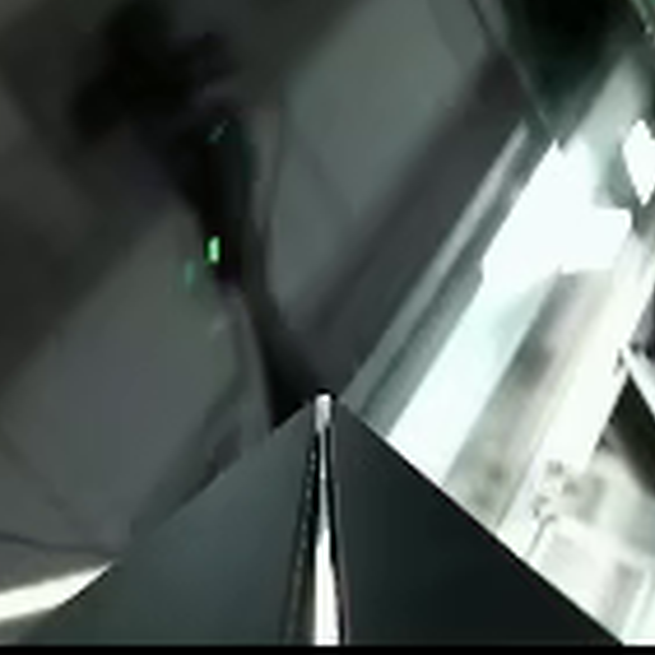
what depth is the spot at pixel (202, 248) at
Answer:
48.2cm
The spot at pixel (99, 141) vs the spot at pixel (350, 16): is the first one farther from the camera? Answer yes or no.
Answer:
no
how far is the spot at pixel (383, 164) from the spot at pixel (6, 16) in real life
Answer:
21.8cm
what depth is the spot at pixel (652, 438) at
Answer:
70.5cm
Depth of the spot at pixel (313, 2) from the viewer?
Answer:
53.3cm
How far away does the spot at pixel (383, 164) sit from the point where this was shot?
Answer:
56.9cm
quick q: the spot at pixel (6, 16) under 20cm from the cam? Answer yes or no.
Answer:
no
